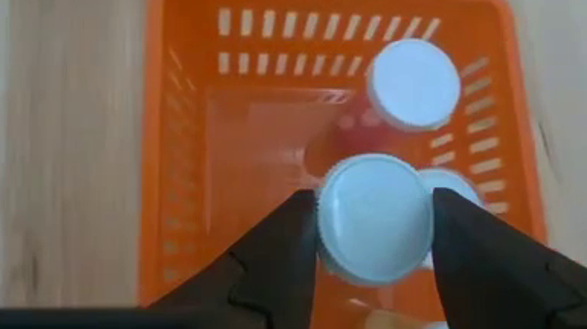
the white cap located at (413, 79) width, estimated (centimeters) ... 2.7
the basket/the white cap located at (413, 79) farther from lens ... basket
